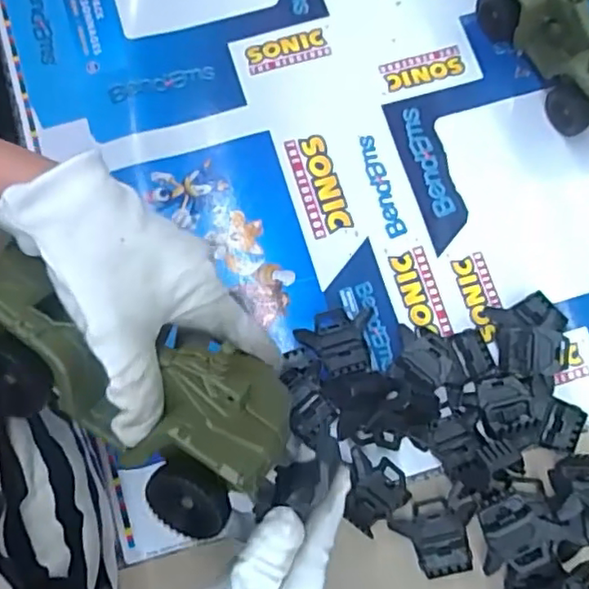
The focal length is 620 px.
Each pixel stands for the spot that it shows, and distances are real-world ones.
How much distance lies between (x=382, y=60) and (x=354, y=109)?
58mm

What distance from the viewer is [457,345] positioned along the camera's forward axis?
20.68 inches

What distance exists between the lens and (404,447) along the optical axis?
0.511 m

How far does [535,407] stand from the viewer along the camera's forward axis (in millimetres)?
515

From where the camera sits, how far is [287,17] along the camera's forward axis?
59.8cm

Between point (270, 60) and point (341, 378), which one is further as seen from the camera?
point (270, 60)

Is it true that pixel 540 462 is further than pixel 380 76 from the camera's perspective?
No

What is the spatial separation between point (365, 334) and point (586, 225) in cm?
23.1

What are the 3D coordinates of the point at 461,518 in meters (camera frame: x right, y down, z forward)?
(0.129, 0.175, 0.489)

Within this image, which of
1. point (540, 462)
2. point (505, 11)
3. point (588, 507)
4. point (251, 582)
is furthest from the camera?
point (505, 11)

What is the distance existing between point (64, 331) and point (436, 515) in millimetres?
337

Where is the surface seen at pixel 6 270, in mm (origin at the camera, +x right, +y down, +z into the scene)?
(-149, -12, 313)

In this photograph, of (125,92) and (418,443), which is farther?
(125,92)

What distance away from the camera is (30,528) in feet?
1.078

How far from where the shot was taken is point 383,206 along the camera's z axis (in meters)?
0.562

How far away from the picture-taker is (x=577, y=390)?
1.752 ft

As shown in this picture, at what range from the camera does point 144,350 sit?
30.0 centimetres

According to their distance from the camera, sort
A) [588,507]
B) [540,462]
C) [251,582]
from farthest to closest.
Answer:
[540,462], [588,507], [251,582]

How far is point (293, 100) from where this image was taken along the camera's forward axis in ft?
1.905

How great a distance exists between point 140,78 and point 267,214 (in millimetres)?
178

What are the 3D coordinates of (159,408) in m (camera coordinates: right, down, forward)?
(-0.068, 0.057, 0.307)

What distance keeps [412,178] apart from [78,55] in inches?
13.14

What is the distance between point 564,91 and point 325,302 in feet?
0.910
